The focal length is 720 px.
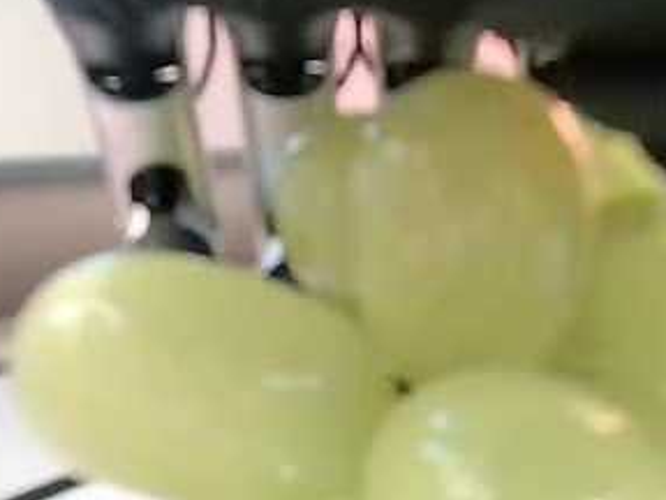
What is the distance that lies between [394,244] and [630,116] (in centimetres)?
3.3

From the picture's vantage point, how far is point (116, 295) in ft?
0.288

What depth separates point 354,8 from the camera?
86 millimetres

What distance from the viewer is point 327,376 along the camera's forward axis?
0.089 m

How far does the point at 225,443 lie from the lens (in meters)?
0.082

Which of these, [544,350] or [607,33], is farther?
[544,350]

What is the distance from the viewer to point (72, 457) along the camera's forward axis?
0.088 m

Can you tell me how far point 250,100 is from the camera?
11.3 cm

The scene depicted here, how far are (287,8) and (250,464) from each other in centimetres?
5.2

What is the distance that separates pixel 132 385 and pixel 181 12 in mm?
45

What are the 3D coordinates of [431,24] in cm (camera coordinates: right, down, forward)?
(1.1, -2.4, 8.6)

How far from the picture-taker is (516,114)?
0.093 m

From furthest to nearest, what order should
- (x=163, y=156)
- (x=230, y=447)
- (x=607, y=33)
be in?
1. (x=163, y=156)
2. (x=230, y=447)
3. (x=607, y=33)

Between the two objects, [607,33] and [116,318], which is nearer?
[607,33]

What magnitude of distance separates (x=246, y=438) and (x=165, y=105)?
0.051 metres

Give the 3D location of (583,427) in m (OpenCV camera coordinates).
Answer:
(0.028, 0.019, 0.076)

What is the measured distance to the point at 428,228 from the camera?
0.090m
